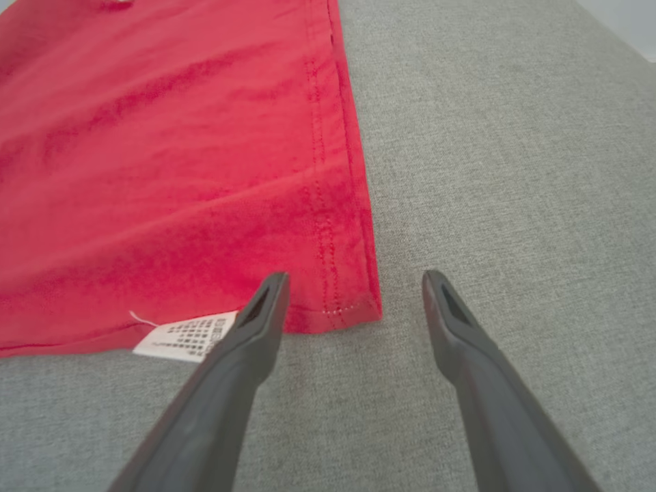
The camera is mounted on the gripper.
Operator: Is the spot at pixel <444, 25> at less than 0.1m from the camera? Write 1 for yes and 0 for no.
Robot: 0
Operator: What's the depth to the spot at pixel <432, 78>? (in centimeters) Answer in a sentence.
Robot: The estimated depth of the spot at pixel <432, 78> from the camera is 19.8cm.
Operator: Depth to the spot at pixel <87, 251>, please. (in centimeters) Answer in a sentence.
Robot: Relative to the camera, the spot at pixel <87, 251> sits at a depth of 15.4cm.
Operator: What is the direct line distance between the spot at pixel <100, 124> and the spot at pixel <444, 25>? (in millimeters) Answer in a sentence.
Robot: The vector from the spot at pixel <100, 124> to the spot at pixel <444, 25> has a length of 231mm.
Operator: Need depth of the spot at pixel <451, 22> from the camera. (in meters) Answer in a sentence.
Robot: The spot at pixel <451, 22> appears at a camera distance of 0.233m.
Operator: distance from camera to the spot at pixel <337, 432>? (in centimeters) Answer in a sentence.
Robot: The spot at pixel <337, 432> lies at roughly 11.7cm from the camera.
